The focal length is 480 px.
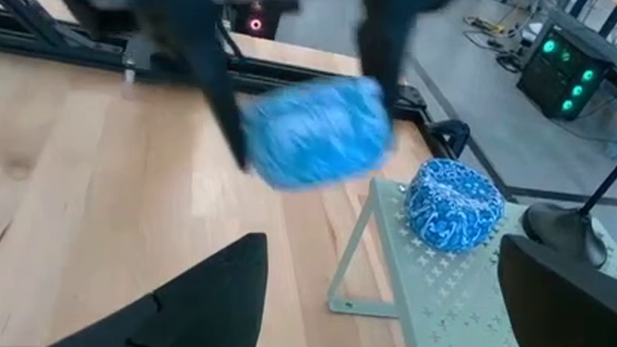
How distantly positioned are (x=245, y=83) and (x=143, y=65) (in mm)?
132

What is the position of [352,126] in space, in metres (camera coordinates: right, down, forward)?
(0.019, -0.020, 0.204)

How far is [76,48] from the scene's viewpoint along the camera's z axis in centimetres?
60.6

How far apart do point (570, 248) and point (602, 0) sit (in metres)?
3.90

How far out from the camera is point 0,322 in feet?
1.13

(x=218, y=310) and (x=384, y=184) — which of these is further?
(x=384, y=184)

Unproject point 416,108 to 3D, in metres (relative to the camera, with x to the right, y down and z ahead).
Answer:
(0.170, -0.101, 0.747)

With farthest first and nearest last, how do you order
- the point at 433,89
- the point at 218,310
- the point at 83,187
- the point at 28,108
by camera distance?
1. the point at 433,89
2. the point at 28,108
3. the point at 83,187
4. the point at 218,310

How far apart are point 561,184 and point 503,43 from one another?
2.08 metres

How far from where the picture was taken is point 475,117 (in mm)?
2901

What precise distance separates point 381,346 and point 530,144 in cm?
275.2

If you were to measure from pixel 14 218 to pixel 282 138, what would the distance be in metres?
0.32

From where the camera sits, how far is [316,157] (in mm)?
203

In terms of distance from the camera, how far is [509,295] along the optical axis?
98 millimetres

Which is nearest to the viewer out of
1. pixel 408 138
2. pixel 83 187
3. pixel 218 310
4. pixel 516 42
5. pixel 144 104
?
pixel 218 310

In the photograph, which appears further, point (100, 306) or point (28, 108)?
point (28, 108)

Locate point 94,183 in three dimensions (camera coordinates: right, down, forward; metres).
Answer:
(-0.200, 0.009, 0.468)

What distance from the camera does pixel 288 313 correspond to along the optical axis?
1.348 ft

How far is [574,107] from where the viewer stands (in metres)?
3.22

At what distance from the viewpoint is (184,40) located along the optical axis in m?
0.20

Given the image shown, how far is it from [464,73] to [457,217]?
3.42 meters

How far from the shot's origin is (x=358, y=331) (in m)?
0.42

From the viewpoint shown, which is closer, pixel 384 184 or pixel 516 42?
pixel 384 184
